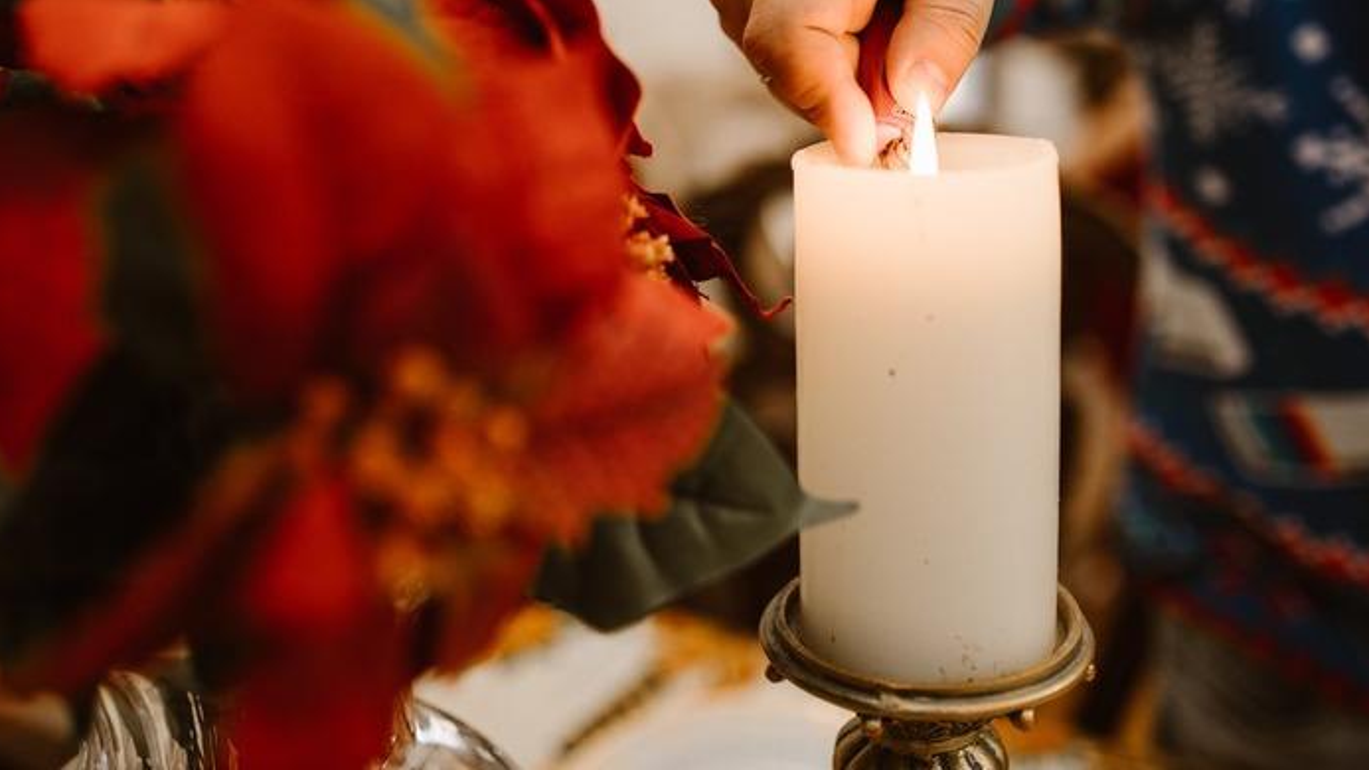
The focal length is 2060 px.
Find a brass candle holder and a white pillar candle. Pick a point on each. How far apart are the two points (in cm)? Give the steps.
Brass candle holder: at (925, 709), depth ≈ 54.1 cm
White pillar candle: at (931, 407), depth ≈ 53.5 cm
Gap in the image plane ≈ 8.0 cm
Depth gap = 54.1 − 53.5 = 0.6 cm
Straight-line distance = √(gap in the image plane² + depth gap²) = √(8.0² + 0.6²) = 8.0 cm
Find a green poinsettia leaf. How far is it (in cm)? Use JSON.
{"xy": [684, 534], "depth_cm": 46.3}
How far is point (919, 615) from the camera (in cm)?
54.9
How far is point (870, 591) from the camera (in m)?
0.55
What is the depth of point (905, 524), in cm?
54.4
